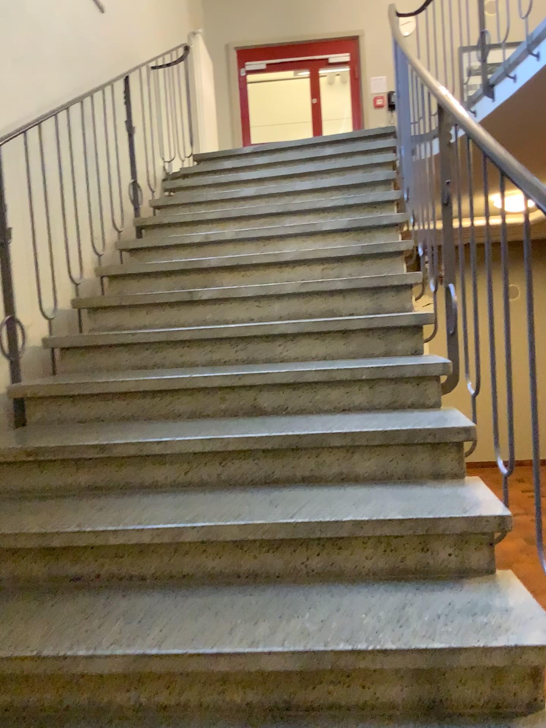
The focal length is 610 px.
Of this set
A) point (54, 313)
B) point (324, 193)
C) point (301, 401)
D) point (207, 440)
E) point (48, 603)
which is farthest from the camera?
point (324, 193)

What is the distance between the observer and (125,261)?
3.37 meters

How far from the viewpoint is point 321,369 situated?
7.16ft

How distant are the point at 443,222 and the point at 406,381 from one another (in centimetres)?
58

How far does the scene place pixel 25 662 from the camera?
1.32m

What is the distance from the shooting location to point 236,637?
4.29 feet

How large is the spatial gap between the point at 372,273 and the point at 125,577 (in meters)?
1.72

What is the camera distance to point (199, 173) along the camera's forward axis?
4.48 meters

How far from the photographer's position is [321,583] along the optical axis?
155cm

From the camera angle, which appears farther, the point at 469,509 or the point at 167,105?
the point at 167,105

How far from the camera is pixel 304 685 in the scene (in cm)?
130

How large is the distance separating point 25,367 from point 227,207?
1778 millimetres

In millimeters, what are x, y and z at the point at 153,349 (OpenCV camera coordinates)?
(-505, -27, 2586)

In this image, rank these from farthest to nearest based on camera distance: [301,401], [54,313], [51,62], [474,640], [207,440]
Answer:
1. [51,62]
2. [54,313]
3. [301,401]
4. [207,440]
5. [474,640]

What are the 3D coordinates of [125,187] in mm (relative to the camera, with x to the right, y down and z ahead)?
(-874, -1003, 3605)

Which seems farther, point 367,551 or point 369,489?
point 369,489

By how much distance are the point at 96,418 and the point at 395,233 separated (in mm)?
1753

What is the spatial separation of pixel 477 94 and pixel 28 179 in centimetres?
271

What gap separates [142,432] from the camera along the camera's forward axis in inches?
81.9

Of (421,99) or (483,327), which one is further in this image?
(421,99)

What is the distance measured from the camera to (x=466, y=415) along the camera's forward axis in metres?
1.77

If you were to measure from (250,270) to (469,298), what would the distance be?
142 centimetres

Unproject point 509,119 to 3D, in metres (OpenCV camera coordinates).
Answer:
(1.45, -1.45, 3.70)
